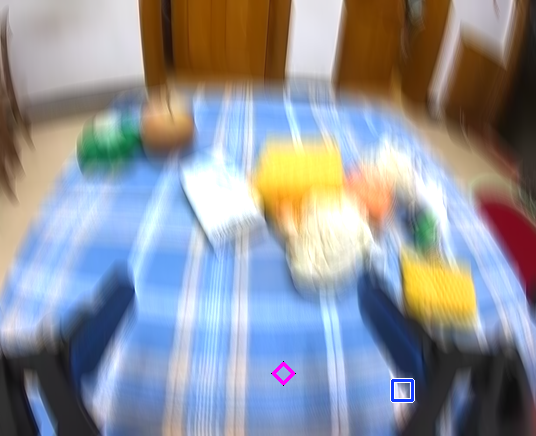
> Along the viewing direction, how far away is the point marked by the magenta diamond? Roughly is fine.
16 cm
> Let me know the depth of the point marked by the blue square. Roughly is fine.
15 cm
